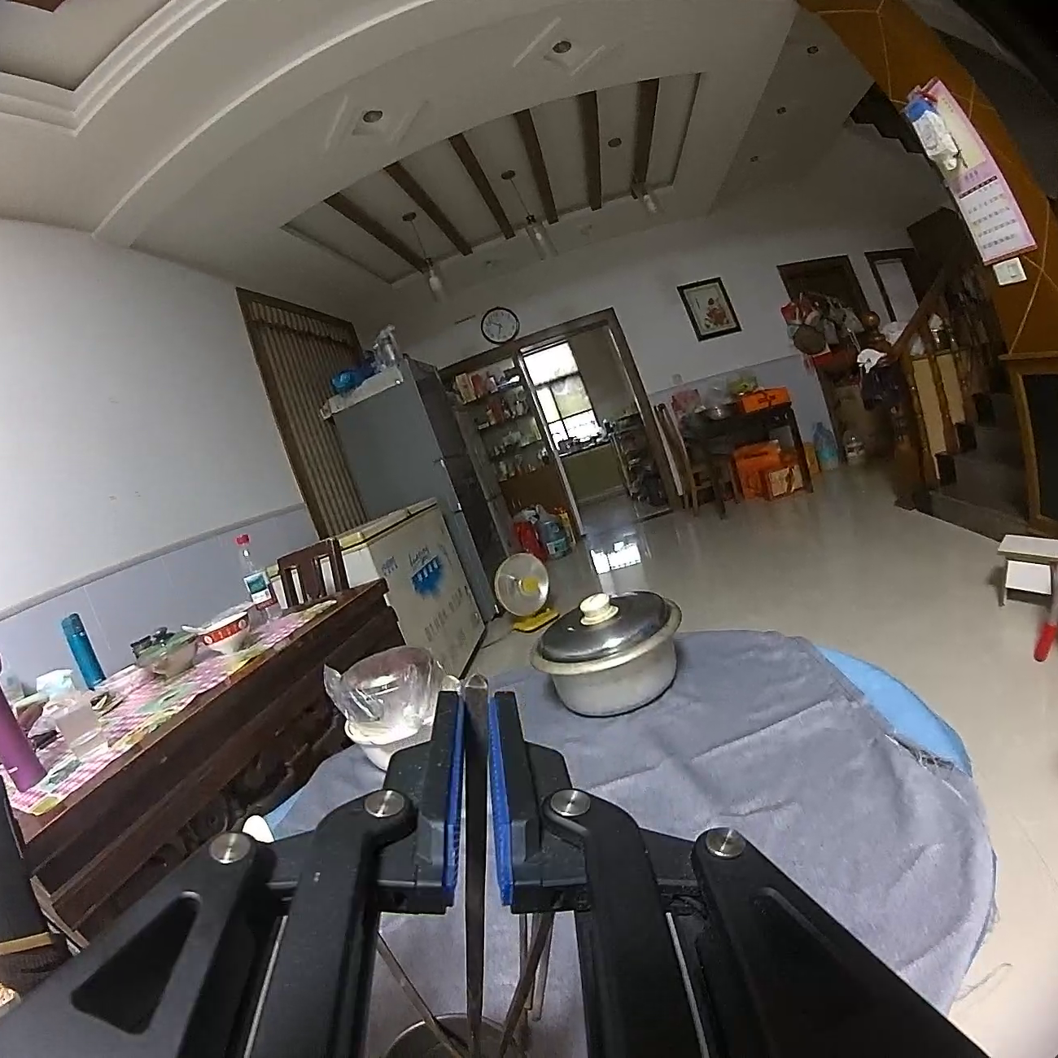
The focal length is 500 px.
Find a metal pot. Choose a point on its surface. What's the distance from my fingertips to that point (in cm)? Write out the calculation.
Where the fingertips would meet: pixel (473, 712), depth ≈ 12.9 cm
Metal pot: pixel (607, 655), depth ≈ 60.5 cm
Forward = object depth - fingertip depth = 60.5 - 12.9 = 47.6 cm
Right of the fingertips ≈ 17.2 cm
Down from the fingertips ≈ 6.5 cm
Straight-line distance = sqrt(forward^2 + right^2 + down^2) = sqrt(47.6^2 + 17.2^2 + 6.5^2) = 51.0 cm
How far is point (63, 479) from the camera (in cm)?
130.3
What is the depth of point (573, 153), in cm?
241.7
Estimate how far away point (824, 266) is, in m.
3.371
